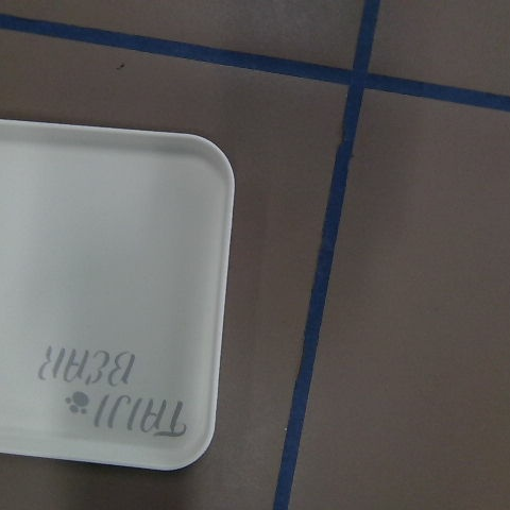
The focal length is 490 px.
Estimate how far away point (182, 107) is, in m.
0.334
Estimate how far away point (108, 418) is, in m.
0.341
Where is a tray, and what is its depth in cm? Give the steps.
Position in the image: (53, 254)
Edge pixels: (33, 455), (59, 124)
Size in pixels = √((59 - 33)² + (455 - 124)²) = 332 px
Real size ≈ 22.8 cm
Distance from the camera = focal length × real size / size in pixels = 490 × 22.8 / 332 = 33.7 cm
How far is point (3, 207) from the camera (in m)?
0.340
